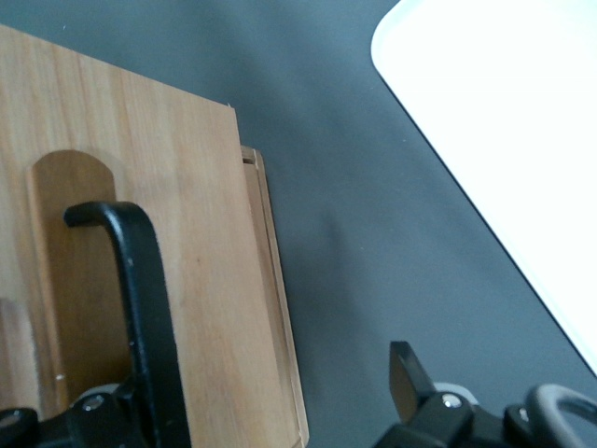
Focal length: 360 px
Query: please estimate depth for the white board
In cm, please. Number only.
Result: 28.6
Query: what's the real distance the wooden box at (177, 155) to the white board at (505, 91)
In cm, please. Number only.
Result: 25.7
